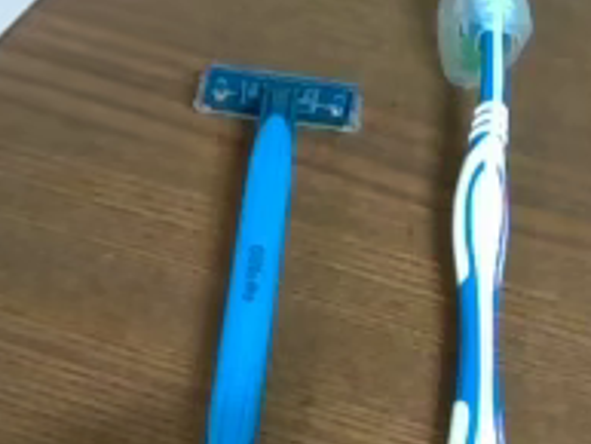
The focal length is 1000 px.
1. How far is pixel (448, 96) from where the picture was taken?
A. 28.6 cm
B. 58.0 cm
A
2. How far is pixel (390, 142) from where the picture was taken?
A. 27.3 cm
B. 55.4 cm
A
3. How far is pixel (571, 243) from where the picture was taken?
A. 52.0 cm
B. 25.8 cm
B
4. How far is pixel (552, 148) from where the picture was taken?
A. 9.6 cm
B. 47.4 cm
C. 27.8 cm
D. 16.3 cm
C
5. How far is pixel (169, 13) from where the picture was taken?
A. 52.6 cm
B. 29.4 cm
B
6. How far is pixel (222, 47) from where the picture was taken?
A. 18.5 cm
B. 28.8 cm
B
